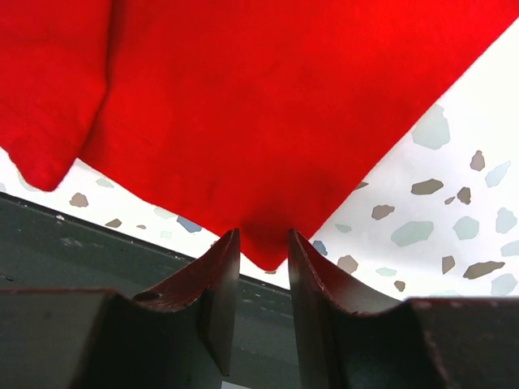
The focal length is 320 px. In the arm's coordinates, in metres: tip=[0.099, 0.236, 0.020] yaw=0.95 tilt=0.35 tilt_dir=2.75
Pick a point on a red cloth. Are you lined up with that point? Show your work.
Red cloth: at (247, 113)
Going straight down, the gripper lands at: (264, 226)
Error right in the image ~ -0.007 m
Error up in the image ~ 0.056 m
Image right, in the arm's axes = (cos(yaw), sin(yaw)) = (cos(0.95), sin(0.95)) = (0.582, 0.813)
Image up, in the arm's axes = (-sin(yaw), cos(yaw)) = (-0.813, 0.582)
Move = error right * image right + error up * image up = -0.007 * (0.582, 0.813) + 0.056 * (-0.813, 0.582) = (-0.050, 0.027) m
New position = tip + move = (0.099, 0.236) + (-0.050, 0.027) = (0.049, 0.263) m
Distance to move = sqrt((-0.050)**2 + 0.027**2) = 0.057 m
Lined up (within 0.02 m)? 0.057 >= 0.02, so no
